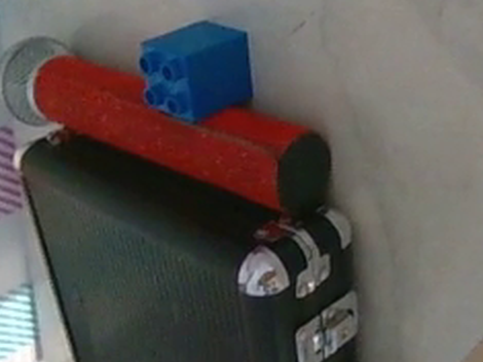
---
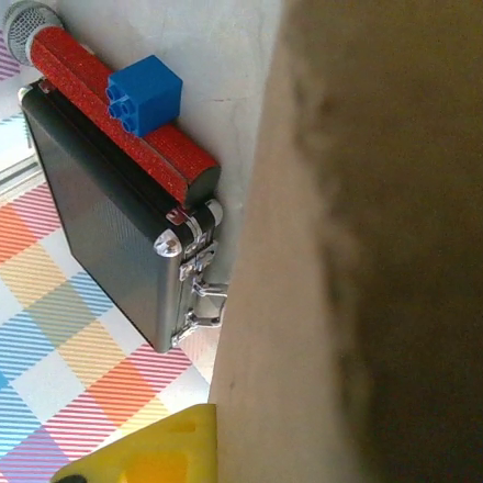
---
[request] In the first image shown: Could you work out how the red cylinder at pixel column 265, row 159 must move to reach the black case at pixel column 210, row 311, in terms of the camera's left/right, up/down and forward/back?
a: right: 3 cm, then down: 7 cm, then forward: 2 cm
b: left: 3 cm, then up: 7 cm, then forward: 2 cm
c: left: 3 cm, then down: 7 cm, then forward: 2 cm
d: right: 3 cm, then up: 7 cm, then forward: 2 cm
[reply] c
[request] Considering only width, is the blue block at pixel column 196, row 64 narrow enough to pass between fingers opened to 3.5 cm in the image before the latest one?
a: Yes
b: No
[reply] b
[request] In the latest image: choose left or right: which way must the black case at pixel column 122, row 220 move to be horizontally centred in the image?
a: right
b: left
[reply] a
